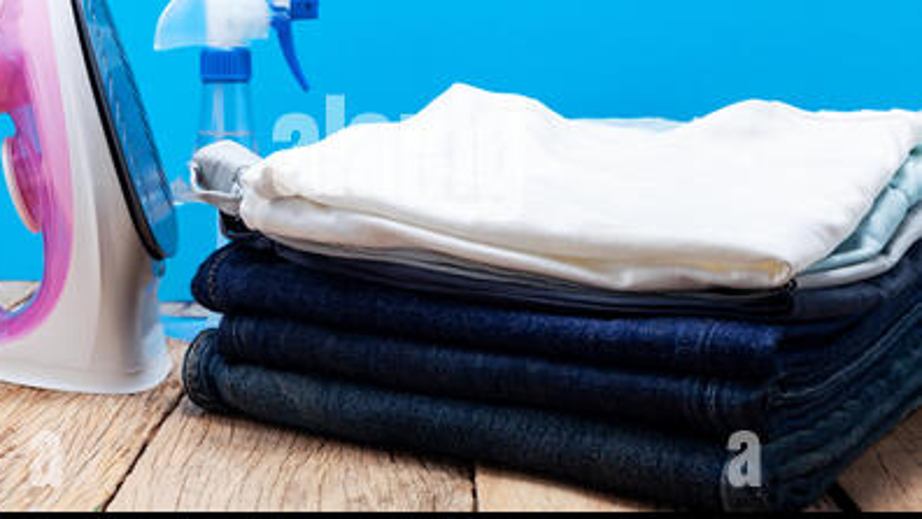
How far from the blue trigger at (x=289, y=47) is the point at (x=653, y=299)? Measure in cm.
36.3 cm
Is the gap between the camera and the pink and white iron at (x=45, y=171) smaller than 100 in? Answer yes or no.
yes
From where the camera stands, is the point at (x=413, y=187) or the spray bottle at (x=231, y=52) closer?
the point at (x=413, y=187)
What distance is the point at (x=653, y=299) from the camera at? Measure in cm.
88.2 cm
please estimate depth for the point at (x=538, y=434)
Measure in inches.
35.5 in
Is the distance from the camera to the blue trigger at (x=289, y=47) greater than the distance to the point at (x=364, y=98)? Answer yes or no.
no
